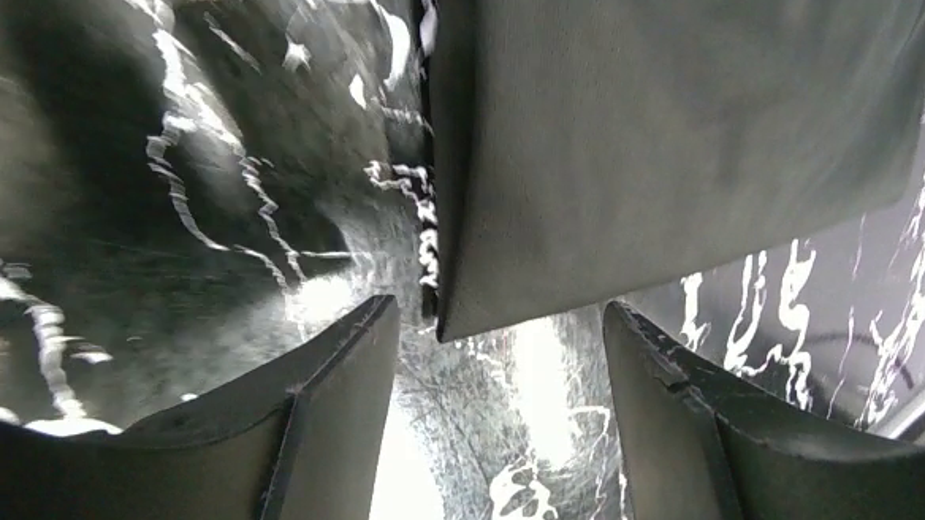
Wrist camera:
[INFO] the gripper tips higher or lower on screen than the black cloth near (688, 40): Lower.
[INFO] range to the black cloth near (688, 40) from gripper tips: 0.106 meters.
